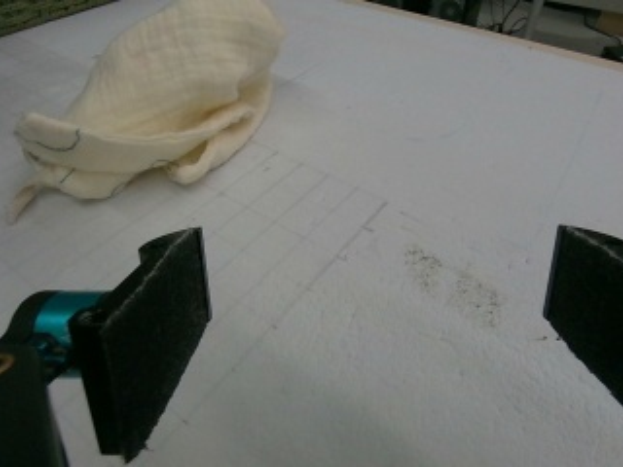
the spot at pixel (407, 407) compared to the cloth at (160, 96), nearer ... The spot at pixel (407, 407).
the spot at pixel (514, 427) depth estimate ... 147 mm.
true distance the cloth at (160, 96) to the spot at pixel (583, 419) ... 245 mm.
